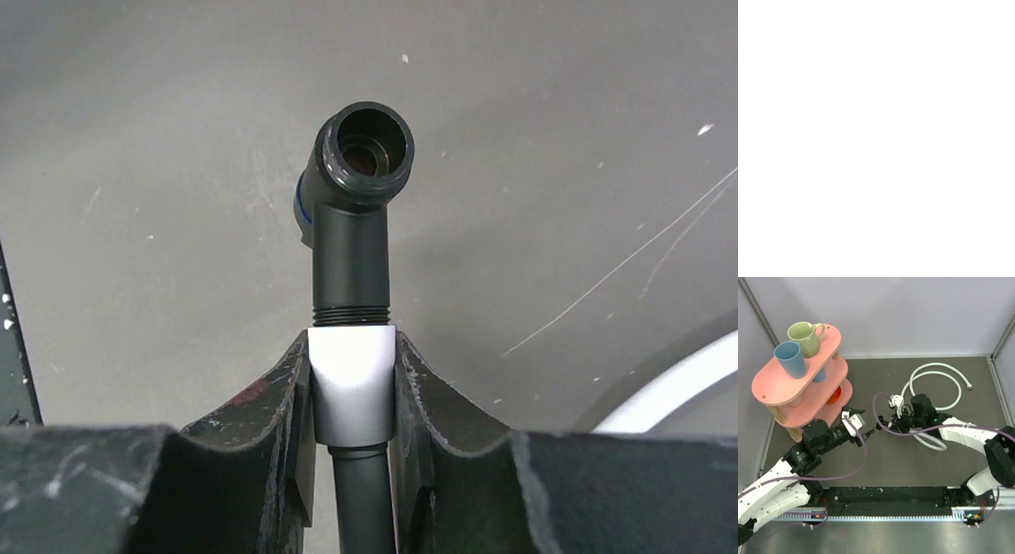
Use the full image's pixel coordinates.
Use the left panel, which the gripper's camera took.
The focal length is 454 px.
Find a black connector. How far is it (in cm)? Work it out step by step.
Position in the image: (352, 208)
Opposite edges: (331, 324), (366, 103)
Span in the image = sqrt((366 - 331)^2 + (324 - 103)^2) = 224 px
Actual span ≈ 5.2 cm
Distance = focal length * actual span / span in the image = 454 * 5.2 / 224 = 10.5 cm
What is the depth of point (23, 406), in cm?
27.1
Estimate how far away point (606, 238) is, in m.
0.226
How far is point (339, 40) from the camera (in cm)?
26.9
